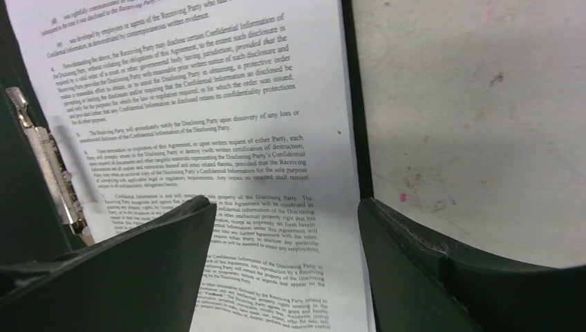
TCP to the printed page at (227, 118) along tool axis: 2.1 inches.
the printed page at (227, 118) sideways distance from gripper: 1.3 inches to the left.
